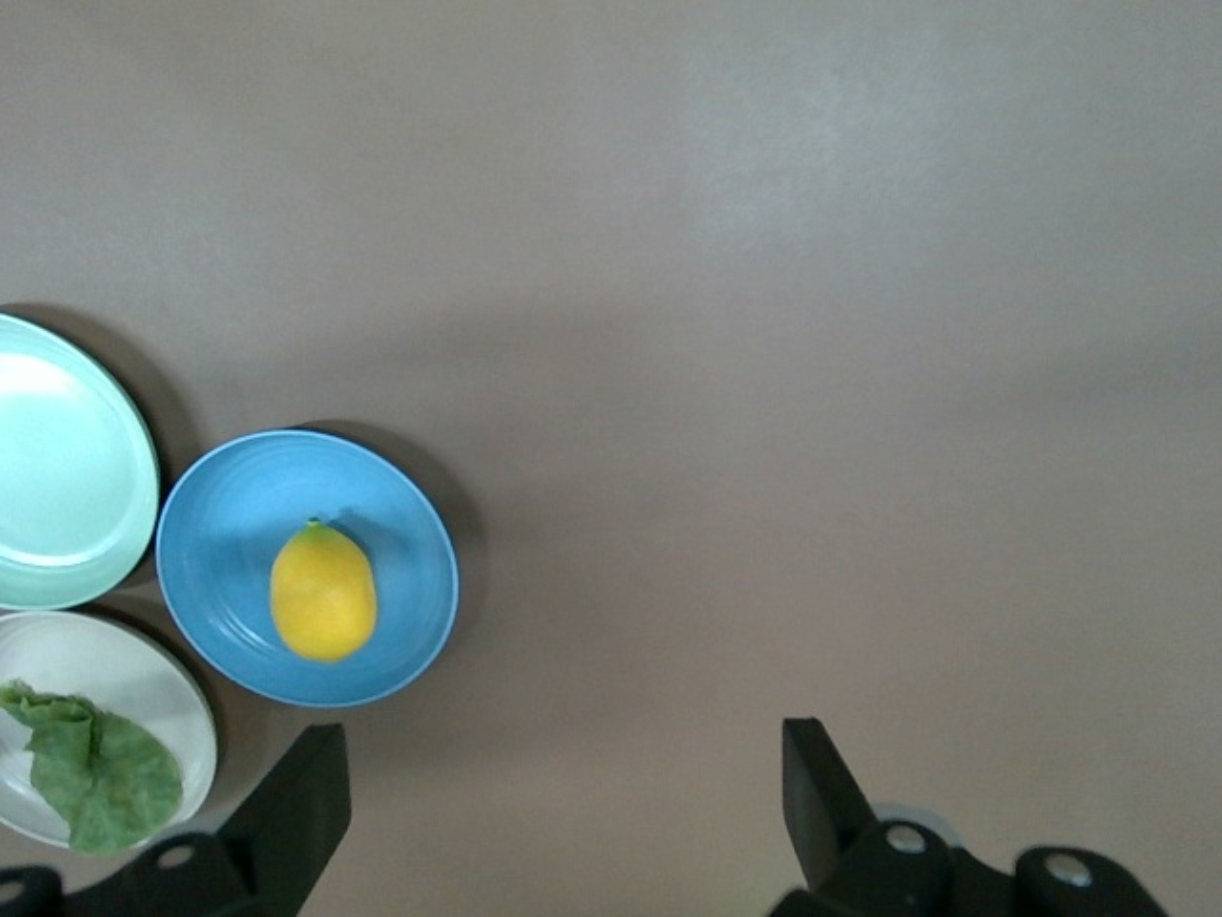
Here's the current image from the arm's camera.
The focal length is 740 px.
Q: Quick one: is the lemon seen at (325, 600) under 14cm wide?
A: Yep
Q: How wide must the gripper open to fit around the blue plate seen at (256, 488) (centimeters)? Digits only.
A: 19.5
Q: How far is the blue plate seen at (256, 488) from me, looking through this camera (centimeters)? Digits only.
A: 47.9
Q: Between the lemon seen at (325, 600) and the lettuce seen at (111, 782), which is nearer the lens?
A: lemon
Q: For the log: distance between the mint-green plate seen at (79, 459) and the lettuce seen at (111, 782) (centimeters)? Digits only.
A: 24.9
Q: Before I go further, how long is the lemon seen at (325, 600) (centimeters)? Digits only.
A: 8.4
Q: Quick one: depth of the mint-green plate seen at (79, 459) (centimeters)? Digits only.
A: 47.5
